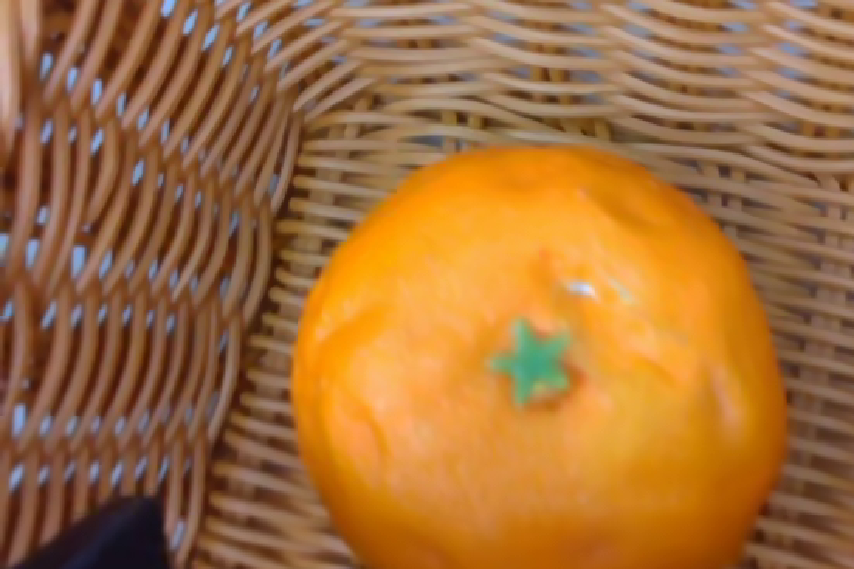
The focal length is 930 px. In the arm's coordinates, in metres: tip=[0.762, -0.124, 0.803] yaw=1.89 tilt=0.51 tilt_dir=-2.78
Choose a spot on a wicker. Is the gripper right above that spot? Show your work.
Wicker: pixel (222, 89)
Spot straight below the gripper: (528, 528)
Offset right in the image ≈ -0.054 m
Offset up in the image ≈ 0.074 m
Image right, in the arm's axes = (cos(yaw), sin(yaw)) = (cos(1.89), sin(1.89)) = (-0.314, 0.949)
Image up, in the arm's axes = (-sin(yaw), cos(yaw)) = (-0.949, -0.314)
Move = offset right · image right + offset up · image up = -0.054 · (-0.314, 0.949) + 0.074 · (-0.949, -0.314) = (-0.053, -0.074) m
New position = tip + move = (0.762, -0.124) + (-0.053, -0.074) = (0.709, -0.198) m
Length of the move = √((-0.053)² + (-0.074)²) = 0.091 m
Lined up (within 0.02 m)? 0.091 ≥ 0.02, so no
